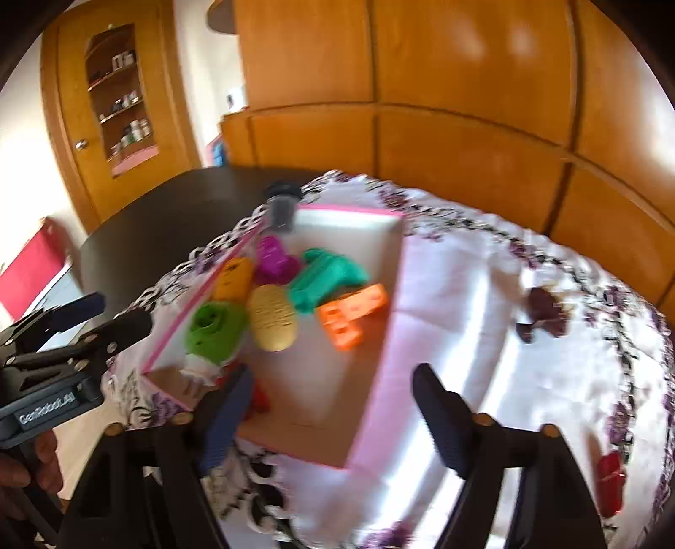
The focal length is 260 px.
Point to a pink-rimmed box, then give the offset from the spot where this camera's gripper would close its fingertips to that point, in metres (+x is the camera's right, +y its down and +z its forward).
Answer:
[382, 359], offset (0.040, 0.015, 0.074)

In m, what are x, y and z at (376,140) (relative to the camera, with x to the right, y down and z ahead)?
(0.093, -0.320, 0.464)

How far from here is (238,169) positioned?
0.669 m

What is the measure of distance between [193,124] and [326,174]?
168.8cm

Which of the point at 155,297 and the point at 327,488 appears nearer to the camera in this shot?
the point at 327,488

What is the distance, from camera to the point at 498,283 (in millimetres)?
267

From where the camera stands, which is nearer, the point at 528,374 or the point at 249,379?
the point at 249,379

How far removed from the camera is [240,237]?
370 mm

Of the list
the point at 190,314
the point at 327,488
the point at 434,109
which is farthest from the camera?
the point at 434,109

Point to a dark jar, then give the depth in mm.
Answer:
(283, 207), 322 mm

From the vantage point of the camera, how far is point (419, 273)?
28.3 centimetres

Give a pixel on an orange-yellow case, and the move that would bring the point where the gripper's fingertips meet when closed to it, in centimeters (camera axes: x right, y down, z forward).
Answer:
(232, 281), offset (-10.1, -5.0, 11.9)

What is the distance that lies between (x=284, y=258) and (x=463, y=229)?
0.262 meters

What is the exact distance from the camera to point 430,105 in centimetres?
35.2

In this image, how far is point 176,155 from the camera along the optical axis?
4.801 ft

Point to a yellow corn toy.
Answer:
[272,319]

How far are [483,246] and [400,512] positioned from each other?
33.0 cm

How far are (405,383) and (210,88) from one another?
1.849 metres

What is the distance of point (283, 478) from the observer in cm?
14.6

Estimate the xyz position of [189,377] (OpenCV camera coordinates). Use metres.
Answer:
(-0.120, 0.069, 0.187)

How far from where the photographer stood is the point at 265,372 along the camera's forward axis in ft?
0.678
